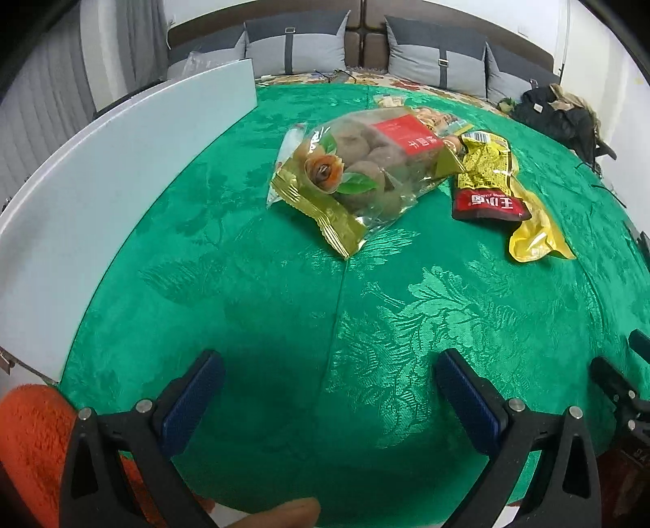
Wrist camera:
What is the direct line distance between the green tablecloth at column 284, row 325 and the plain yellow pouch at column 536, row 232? 19.2 cm
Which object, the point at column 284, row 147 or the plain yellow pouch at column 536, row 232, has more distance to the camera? The point at column 284, row 147
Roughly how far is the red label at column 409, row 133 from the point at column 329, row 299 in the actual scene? 11.3 cm
